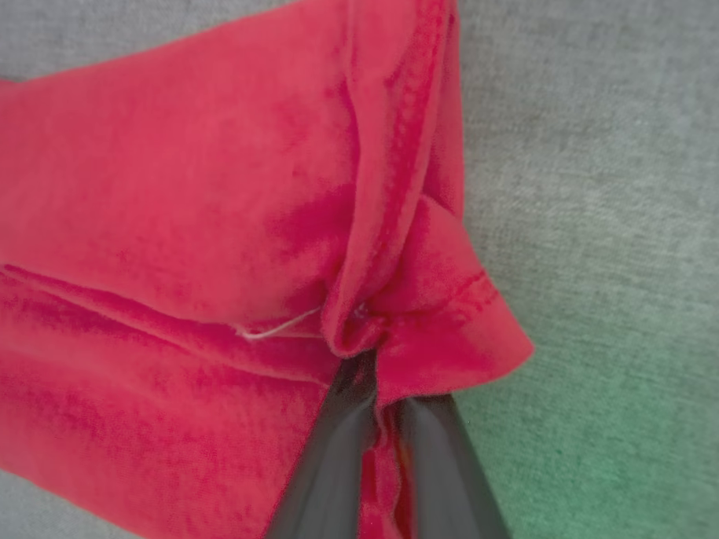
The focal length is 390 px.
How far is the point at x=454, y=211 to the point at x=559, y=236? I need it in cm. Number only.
2.3
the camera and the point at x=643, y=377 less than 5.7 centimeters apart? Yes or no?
no
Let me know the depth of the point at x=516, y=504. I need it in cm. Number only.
9.3
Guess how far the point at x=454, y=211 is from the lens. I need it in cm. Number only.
8.8
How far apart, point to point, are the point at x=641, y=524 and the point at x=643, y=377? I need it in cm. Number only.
3.6
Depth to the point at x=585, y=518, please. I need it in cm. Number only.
8.9
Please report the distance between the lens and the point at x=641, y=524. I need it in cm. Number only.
8.5
